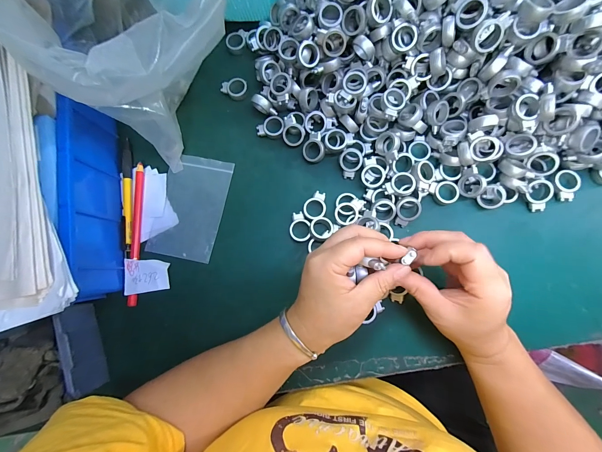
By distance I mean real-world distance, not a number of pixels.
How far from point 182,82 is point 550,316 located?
48.1cm

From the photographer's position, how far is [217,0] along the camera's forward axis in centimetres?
21.7

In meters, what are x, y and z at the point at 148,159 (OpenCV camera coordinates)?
(-0.189, -0.083, 0.332)

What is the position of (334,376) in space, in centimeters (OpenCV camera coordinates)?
(3.6, 15.9, 28.2)

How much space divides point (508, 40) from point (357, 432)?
383 millimetres

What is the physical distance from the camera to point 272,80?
0.31m

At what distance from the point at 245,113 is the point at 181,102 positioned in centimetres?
8.2

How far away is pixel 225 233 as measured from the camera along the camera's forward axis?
31.6 centimetres

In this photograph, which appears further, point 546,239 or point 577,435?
point 546,239

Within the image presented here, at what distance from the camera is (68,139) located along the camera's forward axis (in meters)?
0.25

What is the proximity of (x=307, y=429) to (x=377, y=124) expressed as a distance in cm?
31.1

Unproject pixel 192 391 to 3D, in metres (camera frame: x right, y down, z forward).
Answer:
(-0.093, 0.141, 0.229)

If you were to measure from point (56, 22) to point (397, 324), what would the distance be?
449mm

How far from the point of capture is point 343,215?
302 mm

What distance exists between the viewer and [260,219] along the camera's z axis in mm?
316

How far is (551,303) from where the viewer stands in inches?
10.96

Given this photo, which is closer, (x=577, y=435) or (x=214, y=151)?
(x=577, y=435)

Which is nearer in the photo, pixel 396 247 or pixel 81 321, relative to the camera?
pixel 396 247

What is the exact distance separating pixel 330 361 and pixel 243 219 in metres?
0.18

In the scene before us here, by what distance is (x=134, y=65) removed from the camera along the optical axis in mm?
194

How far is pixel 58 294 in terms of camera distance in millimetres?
213
